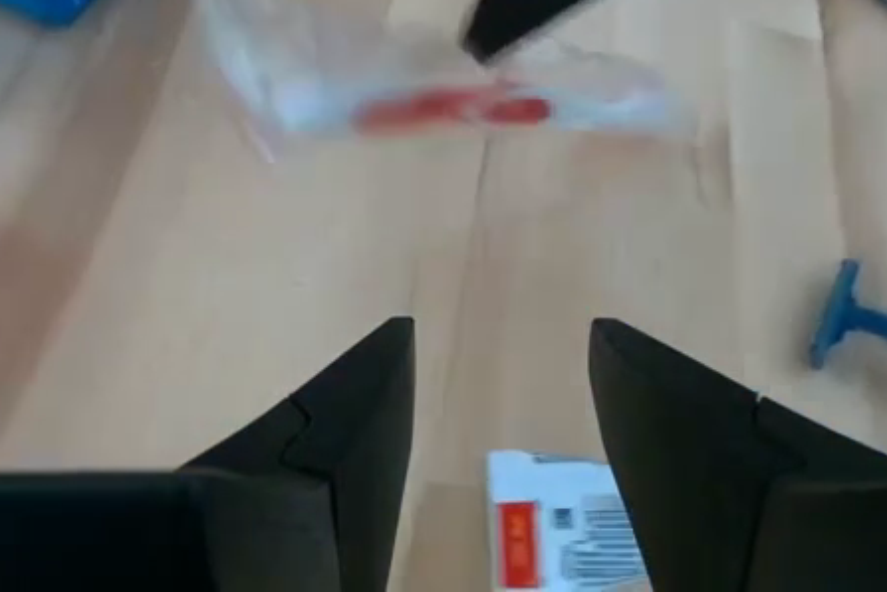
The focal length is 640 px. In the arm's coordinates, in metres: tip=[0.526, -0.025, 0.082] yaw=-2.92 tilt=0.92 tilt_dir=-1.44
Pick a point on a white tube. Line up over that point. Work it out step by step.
White tube: at (552, 523)
Spot straight below the gripper: (450, 465)
Offset right in the picture ≈ 0.026 m
Offset up in the picture ≈ -0.015 m
Picture right, in the arm's axes = (cos(yaw), sin(yaw)) = (cos(-2.92), sin(-2.92)) = (-0.976, -0.220)
Picture up, in the arm's axes = (-sin(yaw), cos(yaw)) = (0.220, -0.976)
Move = offset right · picture right + offset up · picture up = 0.026 · (-0.976, -0.220) + (-0.015) · (0.220, -0.976) = (-0.029, 0.009) m
New position = tip + move = (0.526, -0.025) + (-0.029, 0.009) = (0.497, -0.016) m
Distance to move = √((-0.029)² + 0.009²) = 0.030 m
Lined up already (within 0.02 m)? 0.030 ≥ 0.02, so no
